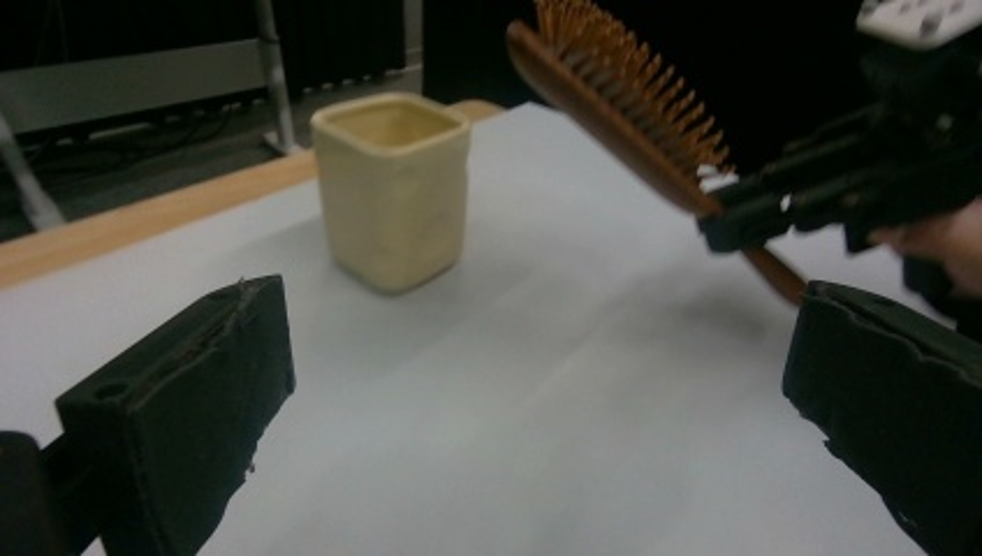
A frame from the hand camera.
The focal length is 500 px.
Tell me how wide the cup @ <413, 251> is.
Options: 97 millimetres | 66 millimetres | 143 millimetres | 45 millimetres
97 millimetres
Measure longest side of the cup @ <413, 251>.
Options: 33 millimetres | 140 millimetres | 289 millimetres | 68 millimetres
140 millimetres
How long would a straight line from the hairbrush @ <598, 75> to the cup @ <413, 251> be?
Options: 164 millimetres | 297 millimetres
164 millimetres
